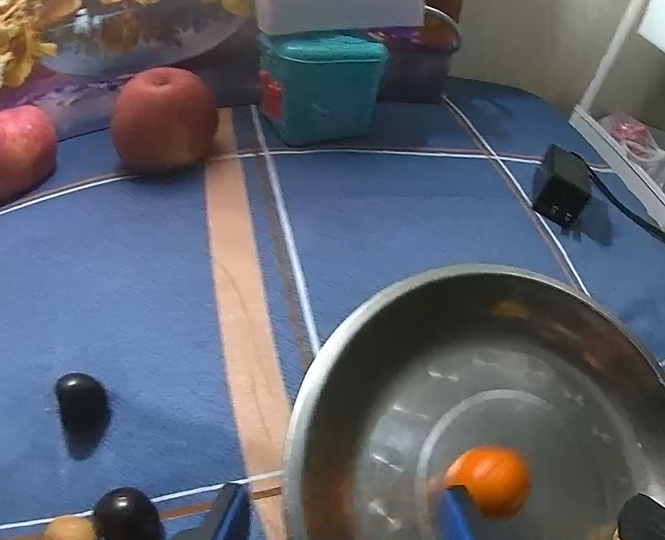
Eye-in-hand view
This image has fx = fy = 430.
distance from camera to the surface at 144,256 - 23.4 cm
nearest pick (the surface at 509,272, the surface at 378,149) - the surface at 509,272
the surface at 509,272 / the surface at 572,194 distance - 13.1 cm
